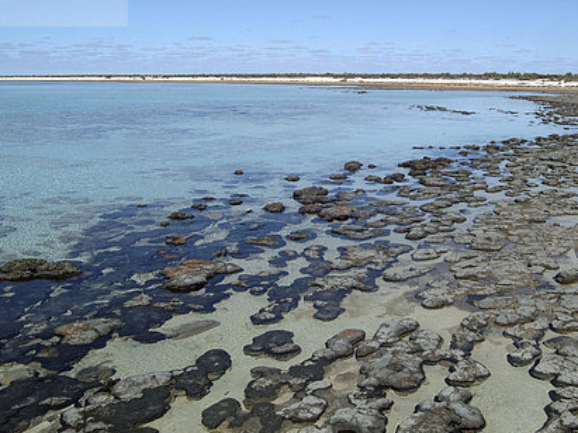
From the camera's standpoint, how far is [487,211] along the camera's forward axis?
37.7 ft

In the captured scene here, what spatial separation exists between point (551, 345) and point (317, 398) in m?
2.87

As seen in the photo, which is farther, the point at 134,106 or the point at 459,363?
the point at 134,106

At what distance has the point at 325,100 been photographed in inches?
2517

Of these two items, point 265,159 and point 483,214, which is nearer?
point 483,214

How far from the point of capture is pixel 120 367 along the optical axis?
571 cm

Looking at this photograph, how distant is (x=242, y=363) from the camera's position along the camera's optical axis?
568cm

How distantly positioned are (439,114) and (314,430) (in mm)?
39514

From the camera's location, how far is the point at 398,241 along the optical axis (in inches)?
379

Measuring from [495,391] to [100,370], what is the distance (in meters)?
4.13

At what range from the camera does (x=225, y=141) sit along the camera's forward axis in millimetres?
26368

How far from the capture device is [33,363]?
583 centimetres

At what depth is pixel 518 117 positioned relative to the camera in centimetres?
3677

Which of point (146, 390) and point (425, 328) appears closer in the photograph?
point (146, 390)

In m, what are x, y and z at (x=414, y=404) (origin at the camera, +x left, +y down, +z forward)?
(-1.20, 1.79, 4.76)

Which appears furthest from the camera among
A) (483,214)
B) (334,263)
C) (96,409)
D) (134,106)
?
(134,106)

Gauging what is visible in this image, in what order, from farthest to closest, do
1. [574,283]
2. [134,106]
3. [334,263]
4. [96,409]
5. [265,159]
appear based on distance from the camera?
[134,106], [265,159], [334,263], [574,283], [96,409]

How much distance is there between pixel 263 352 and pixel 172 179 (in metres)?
11.3

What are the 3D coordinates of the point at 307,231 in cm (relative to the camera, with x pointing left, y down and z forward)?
(-39, 30, 1044)

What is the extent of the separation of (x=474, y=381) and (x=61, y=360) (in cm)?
447

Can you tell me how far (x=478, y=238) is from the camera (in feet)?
30.9

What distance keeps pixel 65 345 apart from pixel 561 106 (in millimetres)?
48130

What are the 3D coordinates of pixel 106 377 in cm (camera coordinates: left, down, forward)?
(189, 168, 553)
